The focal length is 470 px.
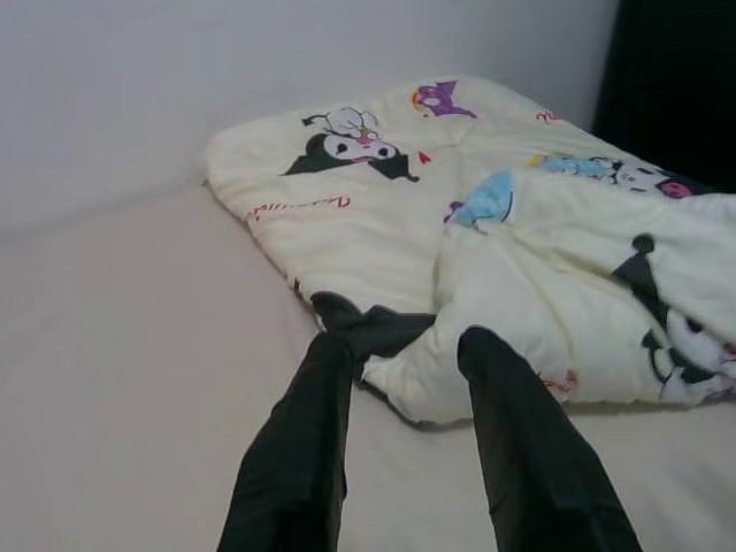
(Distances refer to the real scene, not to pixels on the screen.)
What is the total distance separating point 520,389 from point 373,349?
372 mm

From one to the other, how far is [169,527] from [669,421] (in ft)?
1.398

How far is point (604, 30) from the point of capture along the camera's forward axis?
1.110m

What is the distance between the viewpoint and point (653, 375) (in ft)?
1.256

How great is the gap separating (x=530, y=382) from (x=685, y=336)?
0.378 m

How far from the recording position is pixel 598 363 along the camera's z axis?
37.6cm

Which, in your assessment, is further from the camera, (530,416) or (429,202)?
(429,202)

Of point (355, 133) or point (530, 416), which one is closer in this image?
point (530, 416)

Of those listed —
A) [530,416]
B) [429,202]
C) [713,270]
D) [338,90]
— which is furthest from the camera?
[338,90]

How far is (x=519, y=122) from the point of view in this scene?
834 mm

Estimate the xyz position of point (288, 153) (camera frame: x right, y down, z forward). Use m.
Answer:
(-0.137, -0.194, 0.742)

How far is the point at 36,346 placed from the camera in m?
0.534

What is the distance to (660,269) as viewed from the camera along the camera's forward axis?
15.49 inches

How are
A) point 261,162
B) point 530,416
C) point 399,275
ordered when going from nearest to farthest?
point 530,416 < point 399,275 < point 261,162

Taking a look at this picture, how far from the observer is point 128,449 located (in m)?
0.424

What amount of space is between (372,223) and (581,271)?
10.32 inches

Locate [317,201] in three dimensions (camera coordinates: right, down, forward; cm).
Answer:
(-7.6, -10.1, 63.4)

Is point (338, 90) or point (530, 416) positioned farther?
point (338, 90)

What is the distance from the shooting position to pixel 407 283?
503mm

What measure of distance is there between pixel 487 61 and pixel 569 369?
0.814 m

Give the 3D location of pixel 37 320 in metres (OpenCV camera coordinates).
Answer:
(-0.411, 0.053, 0.569)

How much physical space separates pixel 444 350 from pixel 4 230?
733 mm

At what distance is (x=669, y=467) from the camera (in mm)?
375
